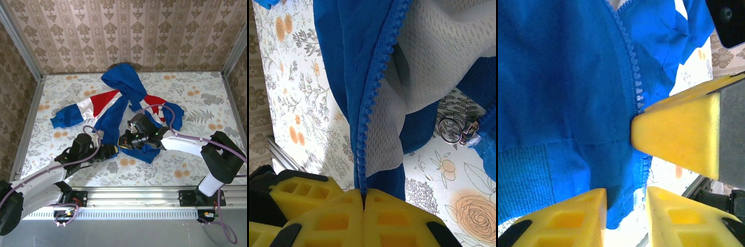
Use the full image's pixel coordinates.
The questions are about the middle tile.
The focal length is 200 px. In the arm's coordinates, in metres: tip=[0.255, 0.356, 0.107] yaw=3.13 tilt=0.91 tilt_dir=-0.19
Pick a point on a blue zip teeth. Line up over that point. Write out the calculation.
Blue zip teeth: at (372, 87)
Spot straight below the gripper: (460, 147)
Offset right in the image ≈ 0.008 m (measured parallel to the ground, though from here the point appears left of the landing spot)
Offset up in the image ≈ 0.052 m
Image right, in the arm's axes = (cos(yaw), sin(yaw)) = (cos(3.13), sin(3.13)) = (-1.000, 0.012)
Image up, in the arm's axes = (-sin(yaw), cos(yaw)) = (-0.012, -1.000)
Move = offset right × image right + offset up × image up = 0.008 × (-1.000, 0.012) + 0.052 × (-0.012, -1.000) = (-0.009, -0.052) m
Target = tip + move = (0.255, 0.356) + (-0.009, -0.052) = (0.246, 0.304) m
Length of the move = √((-0.009)² + (-0.052)²) = 0.053 m
Lined up before the move (within 0.02 m)? 0.053 ≥ 0.02, so no
